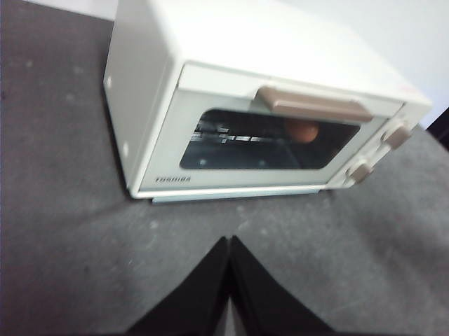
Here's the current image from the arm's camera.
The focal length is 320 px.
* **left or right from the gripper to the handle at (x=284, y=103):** Right.
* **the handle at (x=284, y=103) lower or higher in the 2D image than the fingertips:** Higher.
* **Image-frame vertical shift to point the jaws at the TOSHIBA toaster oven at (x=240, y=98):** Up.
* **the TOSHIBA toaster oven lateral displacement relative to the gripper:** Right by 1 cm.
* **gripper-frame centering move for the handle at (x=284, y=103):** Right by 5 cm, up by 3 cm.
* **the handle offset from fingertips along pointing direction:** 17 cm.
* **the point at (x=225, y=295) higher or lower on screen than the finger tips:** Lower.
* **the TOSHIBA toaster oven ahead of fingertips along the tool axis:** 18 cm.
